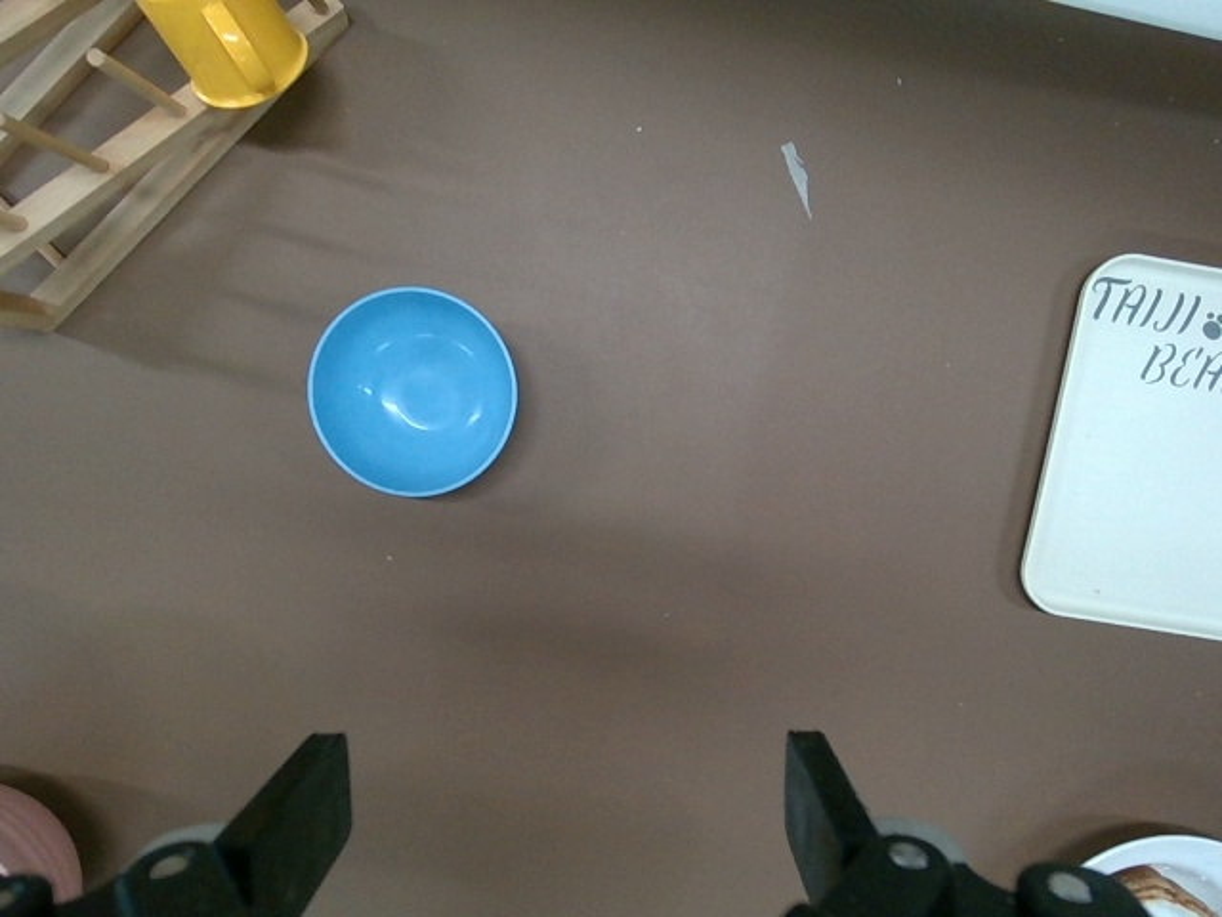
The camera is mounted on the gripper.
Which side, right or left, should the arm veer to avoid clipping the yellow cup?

Right

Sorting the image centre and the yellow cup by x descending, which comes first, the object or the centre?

The centre

